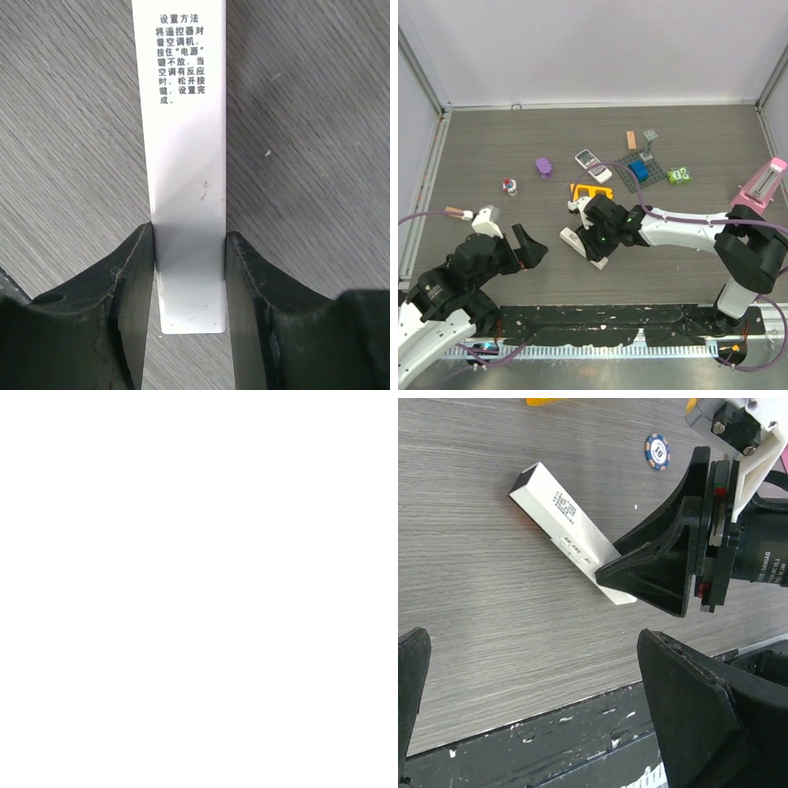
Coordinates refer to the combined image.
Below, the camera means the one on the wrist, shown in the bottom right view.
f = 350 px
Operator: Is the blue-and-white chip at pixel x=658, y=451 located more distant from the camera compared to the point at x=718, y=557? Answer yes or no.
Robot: yes
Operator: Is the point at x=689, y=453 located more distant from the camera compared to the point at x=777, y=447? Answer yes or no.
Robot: yes
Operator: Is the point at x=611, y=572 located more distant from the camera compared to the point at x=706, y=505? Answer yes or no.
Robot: yes
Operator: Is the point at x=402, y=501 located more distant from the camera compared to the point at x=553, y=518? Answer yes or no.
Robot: no
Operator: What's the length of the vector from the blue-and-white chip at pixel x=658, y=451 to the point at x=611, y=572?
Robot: Looks like 19.0cm.
